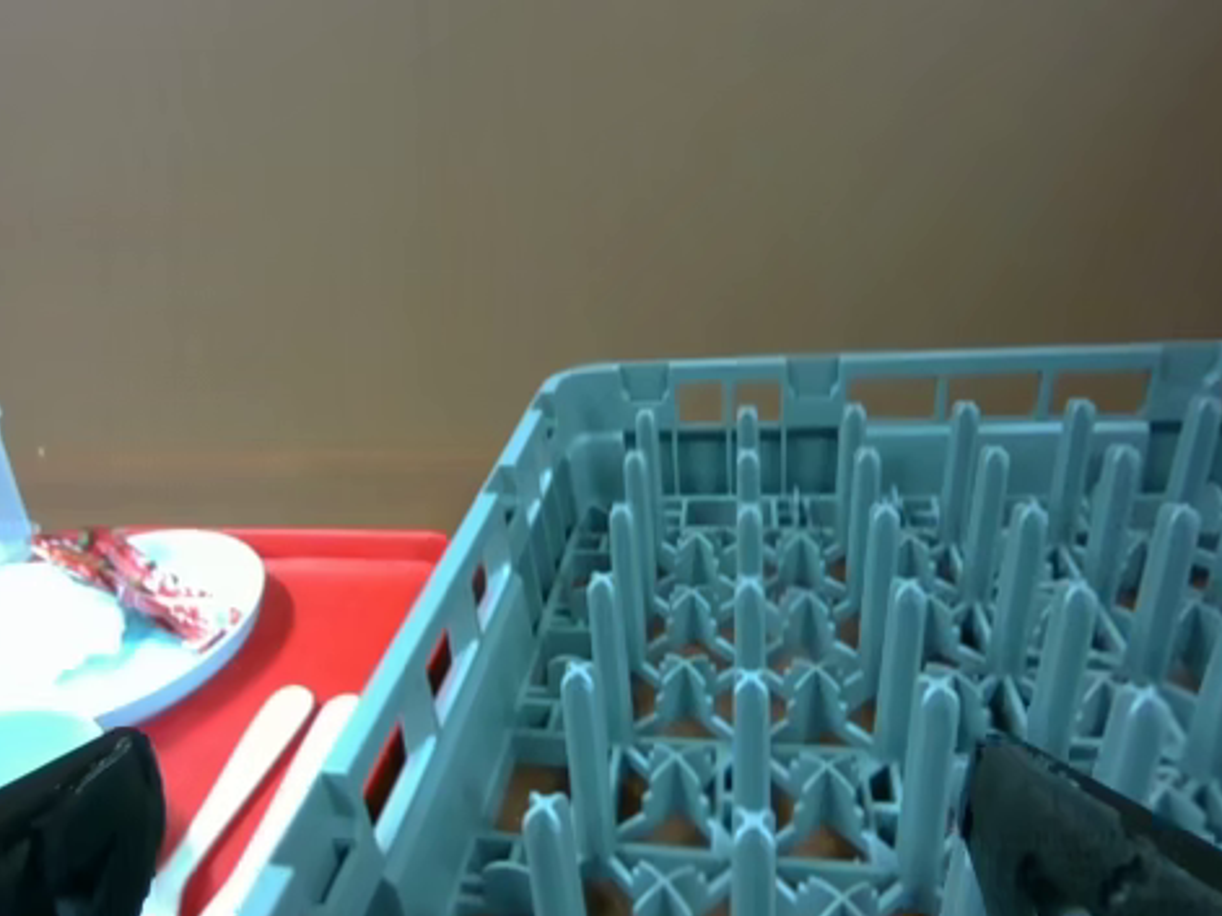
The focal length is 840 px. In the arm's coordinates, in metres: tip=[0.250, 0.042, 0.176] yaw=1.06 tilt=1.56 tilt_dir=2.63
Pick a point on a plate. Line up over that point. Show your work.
Plate: pixel (167, 673)
Where the gripper would land: below the picture
Gap right in the picture ≈ -0.220 m
Gap up in the picture ≈ 0.265 m
Picture right, in the arm's axes = (cos(yaw), sin(yaw)) = (cos(1.06), sin(1.06)) = (0.489, 0.872)
Picture up, in the arm's axes = (-sin(yaw), cos(yaw)) = (-0.872, 0.489)
Move = gap right × picture right + gap up × picture up = -0.220 × (0.489, 0.872) + 0.265 × (-0.872, 0.489) = (-0.339, -0.062) m
Goal = tip + move = (0.250, 0.042) + (-0.339, -0.062) = (-0.089, -0.020) m
Distance to move = √((-0.339)² + (-0.062)²) = 0.345 m
Lined up before moving (within 0.02 m)? 0.345 ≥ 0.02, so no
